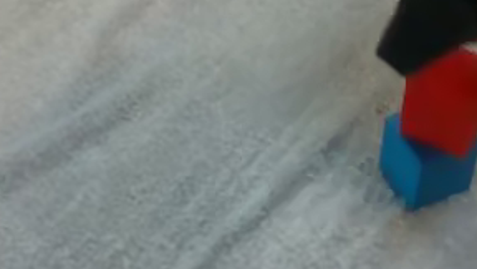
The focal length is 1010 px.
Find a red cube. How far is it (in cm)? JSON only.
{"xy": [451, 100], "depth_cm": 53.2}
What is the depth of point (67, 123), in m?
0.61
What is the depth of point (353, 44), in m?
0.68
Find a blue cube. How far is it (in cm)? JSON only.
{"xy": [426, 173], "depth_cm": 56.4}
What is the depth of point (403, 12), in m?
0.45
